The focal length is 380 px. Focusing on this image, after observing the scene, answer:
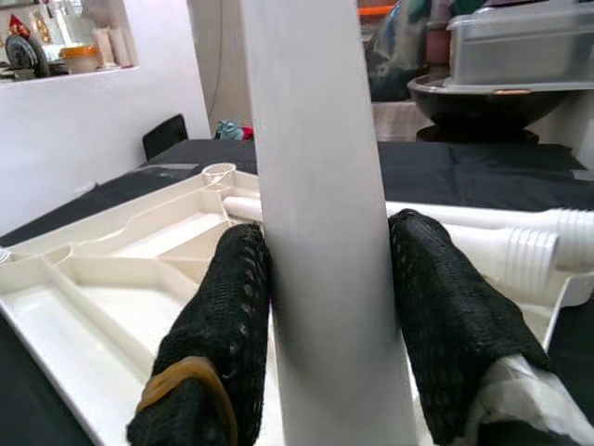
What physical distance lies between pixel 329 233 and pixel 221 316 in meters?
0.032

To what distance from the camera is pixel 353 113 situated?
8.6 centimetres

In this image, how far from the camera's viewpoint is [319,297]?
0.274 feet

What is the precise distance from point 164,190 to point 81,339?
195 mm

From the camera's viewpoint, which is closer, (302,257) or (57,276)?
(302,257)

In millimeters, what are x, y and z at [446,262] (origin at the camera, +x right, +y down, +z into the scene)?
(28, 8, 70)

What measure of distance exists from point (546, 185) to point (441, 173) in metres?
0.125

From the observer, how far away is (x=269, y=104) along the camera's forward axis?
0.290ft

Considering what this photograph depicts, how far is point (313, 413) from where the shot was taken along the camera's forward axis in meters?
0.086

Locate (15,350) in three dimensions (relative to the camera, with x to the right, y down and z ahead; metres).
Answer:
(-0.195, 0.092, 0.261)

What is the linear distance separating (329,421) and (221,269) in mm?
44

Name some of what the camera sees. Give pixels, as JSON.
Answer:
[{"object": "spare leg", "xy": [520, 238]}]

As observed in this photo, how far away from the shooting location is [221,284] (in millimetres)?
68

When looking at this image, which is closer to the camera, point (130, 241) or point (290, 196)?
point (290, 196)

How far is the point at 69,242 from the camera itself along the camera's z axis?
13.71 inches

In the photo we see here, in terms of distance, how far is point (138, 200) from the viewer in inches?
15.55

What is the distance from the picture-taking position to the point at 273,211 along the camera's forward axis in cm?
8.9

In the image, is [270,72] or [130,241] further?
[130,241]
